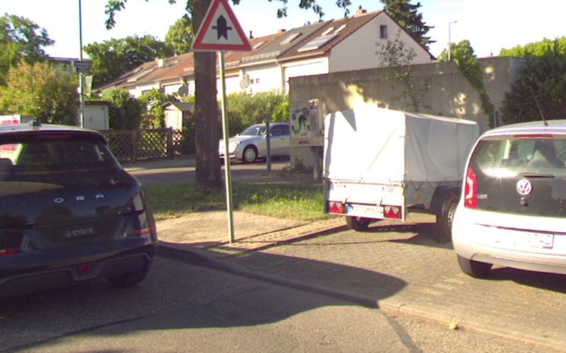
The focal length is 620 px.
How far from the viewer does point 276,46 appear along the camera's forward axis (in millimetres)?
45354

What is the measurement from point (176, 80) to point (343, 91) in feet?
139

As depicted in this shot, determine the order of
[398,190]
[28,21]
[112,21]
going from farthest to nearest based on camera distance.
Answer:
[28,21] > [112,21] > [398,190]

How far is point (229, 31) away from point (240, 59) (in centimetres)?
4099

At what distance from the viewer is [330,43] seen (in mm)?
38322

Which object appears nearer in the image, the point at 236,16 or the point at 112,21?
the point at 236,16

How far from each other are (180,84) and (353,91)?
42070mm

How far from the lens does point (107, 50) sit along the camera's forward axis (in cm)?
7374

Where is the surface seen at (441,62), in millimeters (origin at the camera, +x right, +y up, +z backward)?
(3243, 2263, -12379)

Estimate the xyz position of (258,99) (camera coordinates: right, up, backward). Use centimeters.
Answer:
(-106, 335, -2744)

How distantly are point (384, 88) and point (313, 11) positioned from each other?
2586 millimetres

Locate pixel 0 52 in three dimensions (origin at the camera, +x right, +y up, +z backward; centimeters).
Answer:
(-3149, 1355, -7029)

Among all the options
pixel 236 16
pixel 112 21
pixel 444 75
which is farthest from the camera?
pixel 112 21

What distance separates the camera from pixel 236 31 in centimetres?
753

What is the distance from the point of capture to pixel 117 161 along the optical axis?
4.99 meters

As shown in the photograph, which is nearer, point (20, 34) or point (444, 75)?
point (444, 75)

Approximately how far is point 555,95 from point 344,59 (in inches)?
1118

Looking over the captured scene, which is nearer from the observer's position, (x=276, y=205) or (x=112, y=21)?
(x=276, y=205)

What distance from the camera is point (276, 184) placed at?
12.6 meters

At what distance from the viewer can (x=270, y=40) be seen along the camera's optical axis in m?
49.1

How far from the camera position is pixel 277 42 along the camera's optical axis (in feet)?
152

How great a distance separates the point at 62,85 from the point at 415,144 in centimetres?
1792

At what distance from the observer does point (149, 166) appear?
16.6 feet
